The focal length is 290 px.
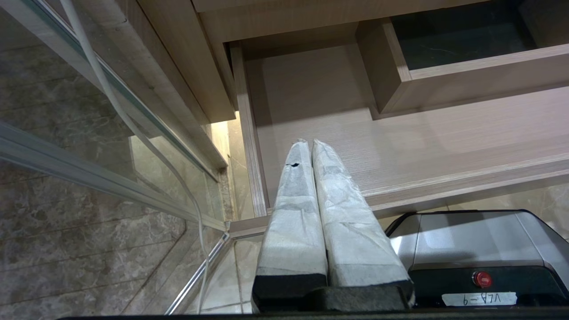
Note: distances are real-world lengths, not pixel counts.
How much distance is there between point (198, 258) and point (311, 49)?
0.50 metres

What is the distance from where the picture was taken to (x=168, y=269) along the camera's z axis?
1.992 ft

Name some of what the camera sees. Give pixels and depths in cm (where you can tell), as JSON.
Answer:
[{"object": "drawer", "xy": [399, 147], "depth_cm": 52.1}, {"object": "thin white cable", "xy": [133, 128]}]

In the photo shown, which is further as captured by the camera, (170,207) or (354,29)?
(354,29)

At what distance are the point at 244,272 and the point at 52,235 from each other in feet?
1.40

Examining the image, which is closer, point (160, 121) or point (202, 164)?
point (160, 121)

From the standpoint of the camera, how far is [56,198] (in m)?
0.64

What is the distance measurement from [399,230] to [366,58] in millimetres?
325

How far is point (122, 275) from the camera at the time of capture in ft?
1.95

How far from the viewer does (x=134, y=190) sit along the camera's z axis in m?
0.26

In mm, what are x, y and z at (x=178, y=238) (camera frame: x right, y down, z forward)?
(-238, 166, 632)

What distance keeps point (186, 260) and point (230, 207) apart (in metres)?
0.15

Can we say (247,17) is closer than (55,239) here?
Yes

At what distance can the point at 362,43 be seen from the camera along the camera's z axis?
1.773ft

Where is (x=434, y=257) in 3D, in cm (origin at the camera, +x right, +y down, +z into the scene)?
(25.7, 16.2, 49.2)

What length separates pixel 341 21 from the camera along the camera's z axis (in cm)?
39.2

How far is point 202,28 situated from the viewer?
0.34 meters

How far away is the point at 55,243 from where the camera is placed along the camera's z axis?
608 millimetres
